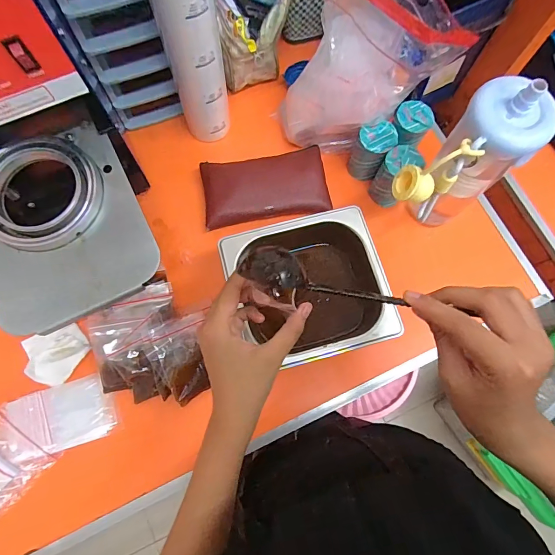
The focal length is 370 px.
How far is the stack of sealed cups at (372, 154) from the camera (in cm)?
52.3
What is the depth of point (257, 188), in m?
0.53
